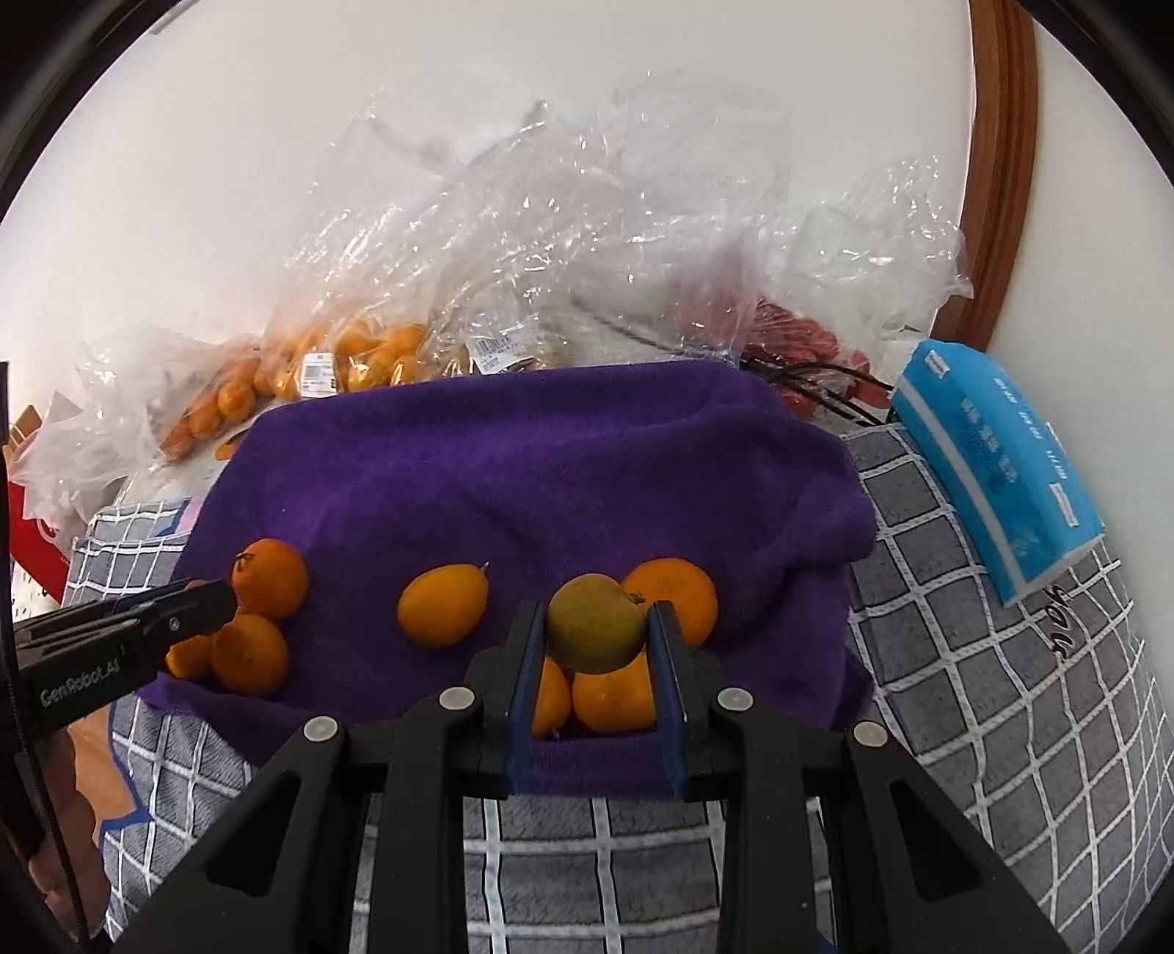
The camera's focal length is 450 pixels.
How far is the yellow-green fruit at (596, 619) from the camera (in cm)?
12.2
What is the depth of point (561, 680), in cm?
15.5
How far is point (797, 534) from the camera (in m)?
0.17
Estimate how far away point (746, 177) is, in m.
0.18
